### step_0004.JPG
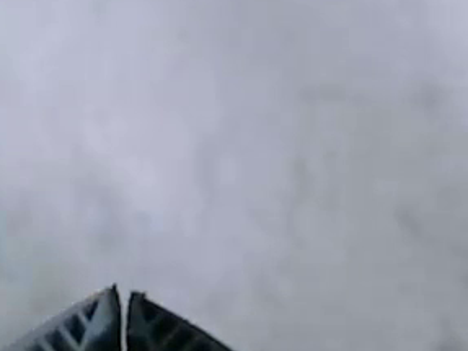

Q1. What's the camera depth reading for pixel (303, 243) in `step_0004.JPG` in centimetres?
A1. It's roughly 14.0 cm from the lens.

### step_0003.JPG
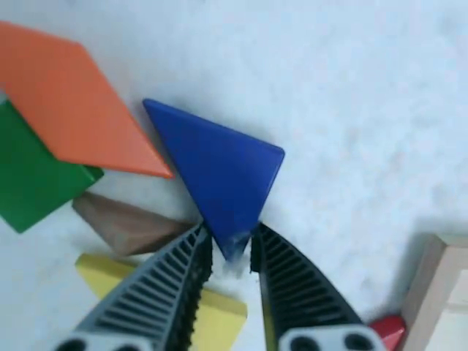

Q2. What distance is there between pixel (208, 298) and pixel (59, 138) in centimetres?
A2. Looks like 8.0 cm.

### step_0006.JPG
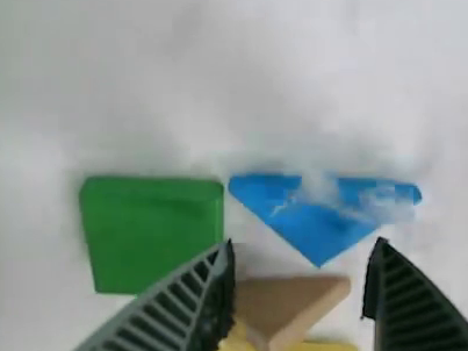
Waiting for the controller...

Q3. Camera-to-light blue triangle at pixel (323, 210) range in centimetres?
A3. About 13.0 cm from the camera.

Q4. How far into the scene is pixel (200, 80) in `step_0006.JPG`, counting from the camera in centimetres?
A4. 11.7 cm from the camera.

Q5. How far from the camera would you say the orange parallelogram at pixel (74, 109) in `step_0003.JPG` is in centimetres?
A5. Estimated at 9.4 cm.

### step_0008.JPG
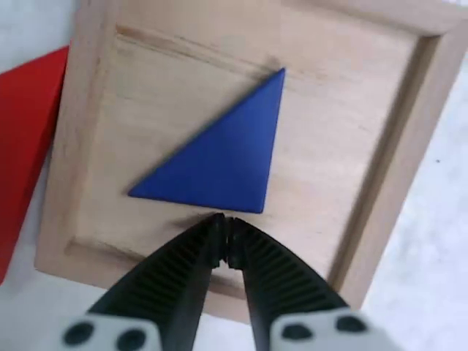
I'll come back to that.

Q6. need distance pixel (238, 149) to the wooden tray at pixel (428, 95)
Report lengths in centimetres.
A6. Roughly 6.3 cm.

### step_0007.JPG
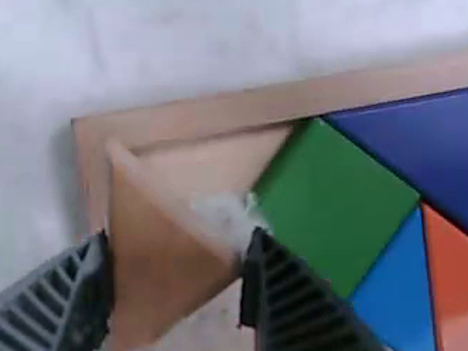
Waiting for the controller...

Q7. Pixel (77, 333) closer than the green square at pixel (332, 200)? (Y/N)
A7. Y

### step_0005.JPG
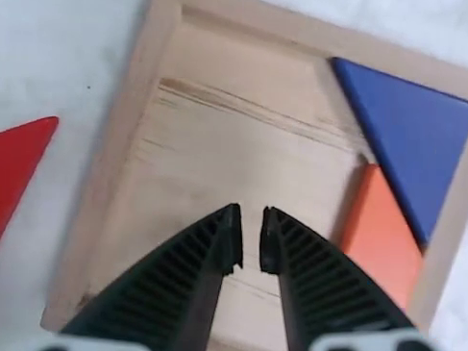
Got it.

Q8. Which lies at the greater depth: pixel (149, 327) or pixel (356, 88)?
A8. Pixel (356, 88) is farther.

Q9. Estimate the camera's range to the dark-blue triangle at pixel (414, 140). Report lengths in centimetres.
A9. 13.5 cm or so.

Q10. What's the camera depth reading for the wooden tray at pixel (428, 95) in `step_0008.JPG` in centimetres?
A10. Approximately 10.5 cm.

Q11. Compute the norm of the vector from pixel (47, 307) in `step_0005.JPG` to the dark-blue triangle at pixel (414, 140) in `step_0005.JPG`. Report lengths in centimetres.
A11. approx 12.9 cm

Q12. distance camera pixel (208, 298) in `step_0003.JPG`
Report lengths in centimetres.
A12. It's roughly 13.1 cm from the lens.

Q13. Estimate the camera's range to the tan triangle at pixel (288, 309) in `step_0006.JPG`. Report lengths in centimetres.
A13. The tan triangle at pixel (288, 309) in `step_0006.JPG` sits about 13.7 cm away.

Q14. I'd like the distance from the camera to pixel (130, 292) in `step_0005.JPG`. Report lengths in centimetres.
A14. Close to 9.4 cm.

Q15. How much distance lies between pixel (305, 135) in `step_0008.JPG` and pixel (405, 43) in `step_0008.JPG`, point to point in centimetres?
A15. My estimate is 4.1 cm.

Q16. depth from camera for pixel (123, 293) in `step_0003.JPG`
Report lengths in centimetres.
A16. Estimated at 8.6 cm.

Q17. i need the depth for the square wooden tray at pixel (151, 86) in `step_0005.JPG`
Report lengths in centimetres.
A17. I'd say 13.9 cm.

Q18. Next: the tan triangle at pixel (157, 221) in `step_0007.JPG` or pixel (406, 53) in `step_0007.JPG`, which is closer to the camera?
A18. That's the tan triangle at pixel (157, 221) in `step_0007.JPG`.

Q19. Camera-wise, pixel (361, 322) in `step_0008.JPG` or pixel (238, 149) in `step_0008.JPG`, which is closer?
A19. The nearer one is pixel (361, 322) in `step_0008.JPG`.

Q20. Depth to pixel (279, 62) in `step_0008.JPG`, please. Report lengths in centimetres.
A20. It's roughly 10.5 cm from the lens.

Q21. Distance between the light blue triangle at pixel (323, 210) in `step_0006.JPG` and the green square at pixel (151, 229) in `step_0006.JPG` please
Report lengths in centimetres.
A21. It's about 4.3 cm.

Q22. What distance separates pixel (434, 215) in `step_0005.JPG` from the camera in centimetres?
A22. It's 13.8 cm away.

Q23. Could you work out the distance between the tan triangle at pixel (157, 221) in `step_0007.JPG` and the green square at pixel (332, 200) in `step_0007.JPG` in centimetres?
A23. Best guess: 6.0 cm.

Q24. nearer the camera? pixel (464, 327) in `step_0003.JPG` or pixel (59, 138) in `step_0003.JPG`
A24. That would be pixel (59, 138) in `step_0003.JPG`.

